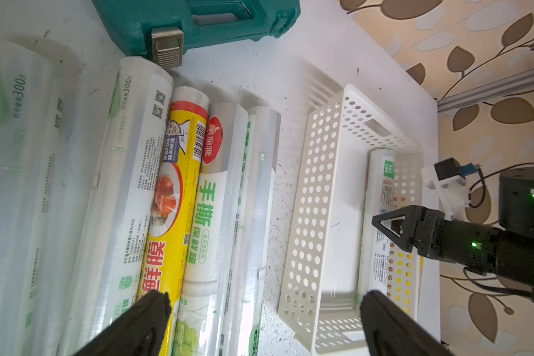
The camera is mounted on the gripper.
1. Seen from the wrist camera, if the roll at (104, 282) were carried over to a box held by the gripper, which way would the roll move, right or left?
right
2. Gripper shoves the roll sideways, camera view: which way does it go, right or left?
left
